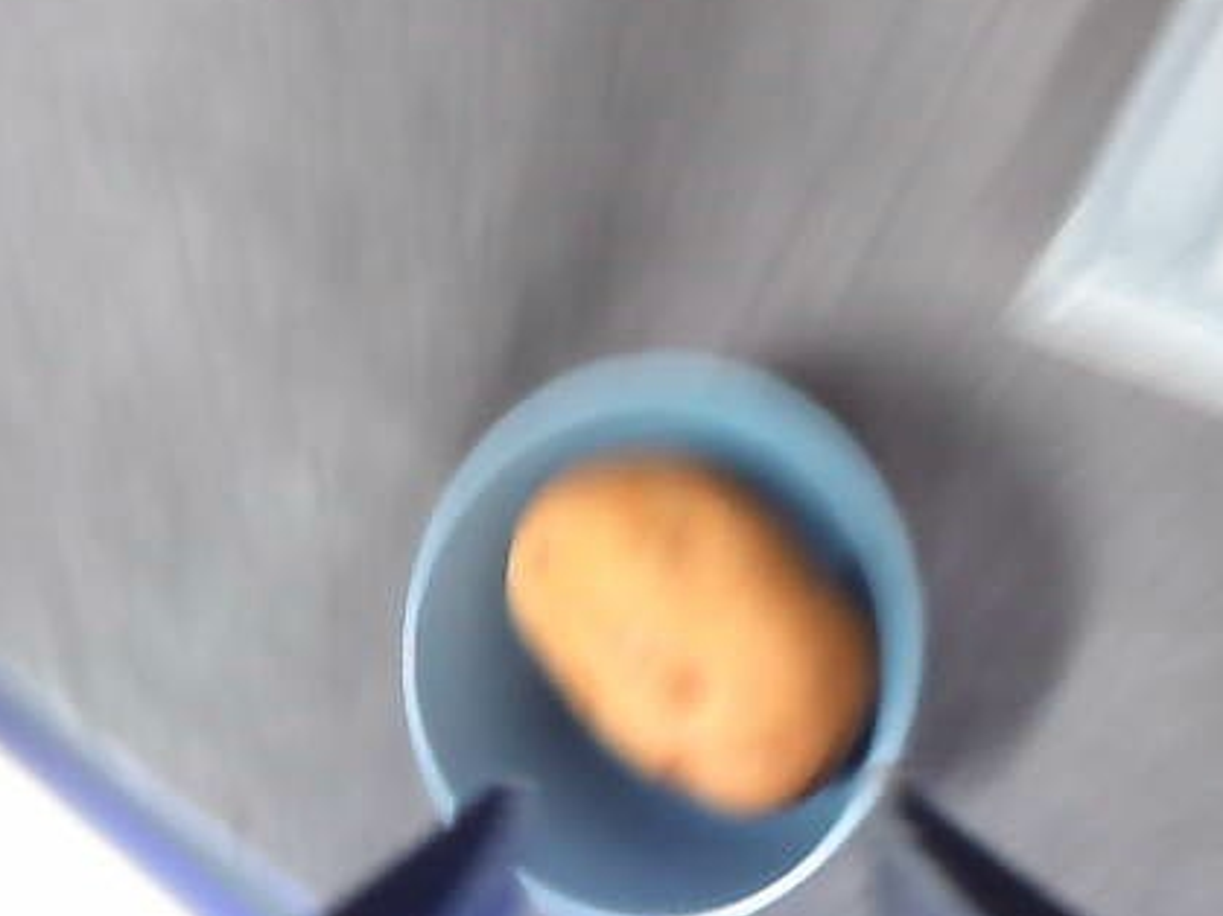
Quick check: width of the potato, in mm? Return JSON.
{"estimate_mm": 61}
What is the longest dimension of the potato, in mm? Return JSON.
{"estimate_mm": 91}
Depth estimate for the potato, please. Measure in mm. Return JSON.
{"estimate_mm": 270}
